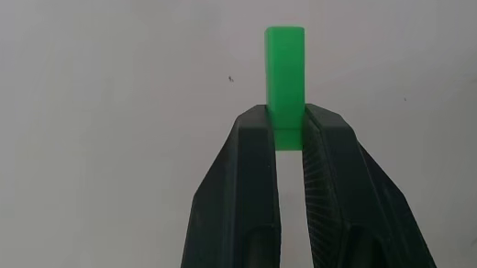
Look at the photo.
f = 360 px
What's the actual width across the green cap @ (284, 73)? Reply in plain English.
Close to 0.4 inches.
Please report the distance between the lens and the green cap @ (284, 73). Reply in plain English.
3.7 inches from the camera.
Could you tell me how long the green cap @ (284, 73) is in the real world? Reply in plain English.
I'd say 1.3 inches.
